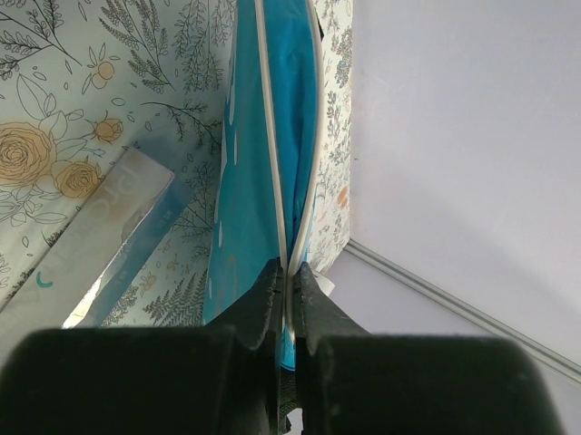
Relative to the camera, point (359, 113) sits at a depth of 57.0 centimeters.
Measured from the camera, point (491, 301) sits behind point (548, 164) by 34.8 centimeters.
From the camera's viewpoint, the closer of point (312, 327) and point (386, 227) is point (312, 327).
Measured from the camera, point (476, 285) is 76.9 centimeters away.
